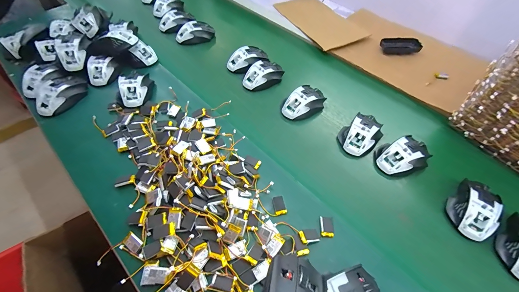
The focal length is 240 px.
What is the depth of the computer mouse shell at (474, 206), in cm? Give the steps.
Opposite edges: (448, 196), (494, 233)
Real size ≈ 10.3 cm
Size in pixels = √((494 − 448)² + (233 − 196)²) = 59 px
Depth = focal length × real size / size in pixels = 240 × 10.3 / 59 = 41.9 cm
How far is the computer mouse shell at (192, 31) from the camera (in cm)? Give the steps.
Opposite edges: (175, 36), (215, 31)
Real size ≈ 12.1 cm
Size in pixels = √((215 − 175)² + (36 − 31)²) = 40 px
Depth = focal length × real size / size in pixels = 240 × 12.1 / 40 = 72.6 cm
